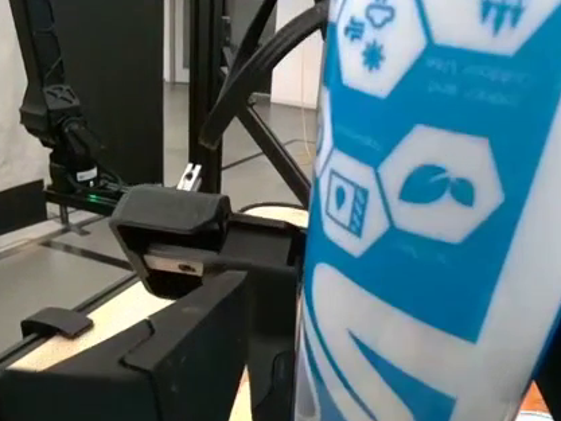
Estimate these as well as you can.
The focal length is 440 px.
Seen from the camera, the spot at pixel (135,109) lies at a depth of 106.3 inches.
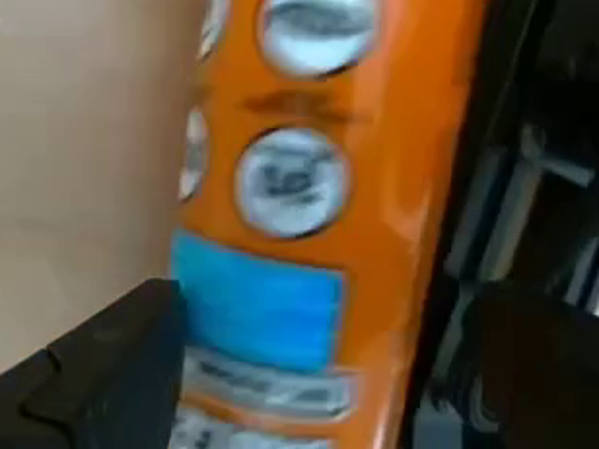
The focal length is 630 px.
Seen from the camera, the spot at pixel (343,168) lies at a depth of 3.7 inches.
